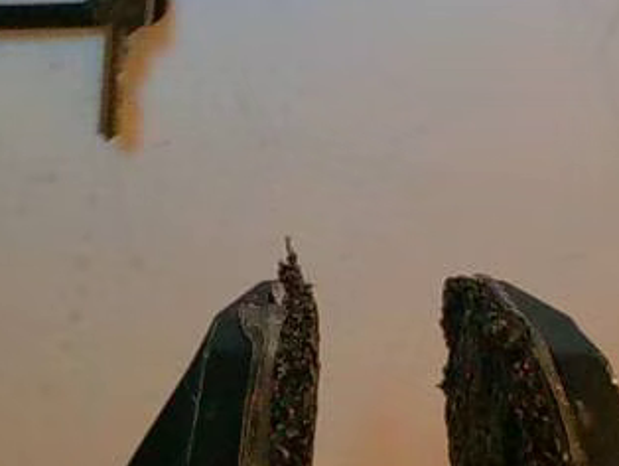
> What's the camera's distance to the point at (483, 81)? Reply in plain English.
I'd estimate 238 millimeters.
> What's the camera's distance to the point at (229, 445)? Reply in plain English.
I'd estimate 76 millimeters.
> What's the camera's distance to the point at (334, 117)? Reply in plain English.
I'd estimate 244 millimeters.
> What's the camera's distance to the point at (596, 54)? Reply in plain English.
I'd estimate 234 millimeters.
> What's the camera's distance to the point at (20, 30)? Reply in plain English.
I'd estimate 234 millimeters.
